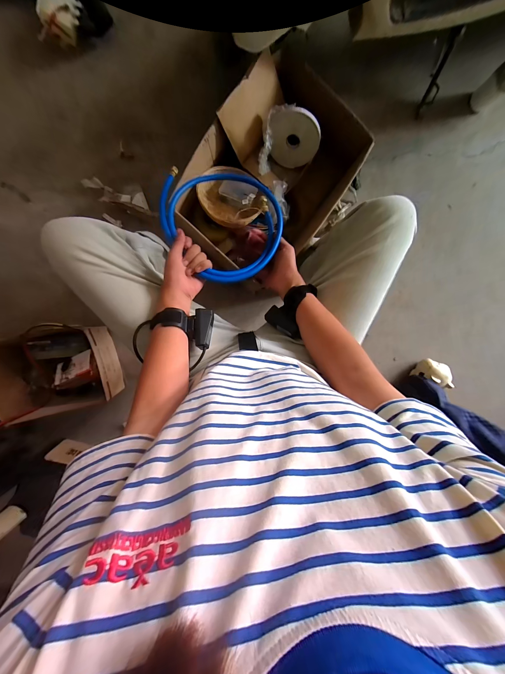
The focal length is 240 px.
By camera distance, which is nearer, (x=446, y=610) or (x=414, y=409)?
(x=446, y=610)

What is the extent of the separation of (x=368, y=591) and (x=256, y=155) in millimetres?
977

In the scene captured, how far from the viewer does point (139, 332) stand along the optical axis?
1.351ft

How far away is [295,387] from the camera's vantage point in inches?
11.16

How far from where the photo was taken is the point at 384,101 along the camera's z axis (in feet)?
2.938

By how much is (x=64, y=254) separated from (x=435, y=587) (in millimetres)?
546

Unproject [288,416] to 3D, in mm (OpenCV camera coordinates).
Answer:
(36, 79, 242)

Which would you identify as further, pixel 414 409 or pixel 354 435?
pixel 414 409

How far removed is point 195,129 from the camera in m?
0.859

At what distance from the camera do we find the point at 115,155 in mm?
803

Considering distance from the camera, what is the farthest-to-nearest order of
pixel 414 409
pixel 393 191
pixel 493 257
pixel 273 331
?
pixel 493 257 > pixel 393 191 > pixel 273 331 > pixel 414 409

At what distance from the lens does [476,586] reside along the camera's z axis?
13.2 centimetres

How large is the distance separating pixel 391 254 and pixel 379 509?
1.438ft

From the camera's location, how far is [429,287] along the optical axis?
1.011 metres

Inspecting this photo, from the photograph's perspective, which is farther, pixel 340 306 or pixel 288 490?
pixel 340 306

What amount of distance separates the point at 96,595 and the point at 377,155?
48.35 inches

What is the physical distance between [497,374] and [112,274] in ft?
4.412

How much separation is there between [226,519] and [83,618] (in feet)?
0.266

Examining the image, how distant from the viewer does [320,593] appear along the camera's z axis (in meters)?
0.126

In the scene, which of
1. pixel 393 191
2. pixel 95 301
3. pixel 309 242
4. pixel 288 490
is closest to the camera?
pixel 288 490

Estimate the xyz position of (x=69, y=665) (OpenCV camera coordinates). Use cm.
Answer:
(-8.6, 15.3, 11.3)

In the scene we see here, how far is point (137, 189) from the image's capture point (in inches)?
32.18

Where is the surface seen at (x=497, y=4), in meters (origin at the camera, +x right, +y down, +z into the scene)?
(0.661, -0.896, 0.653)
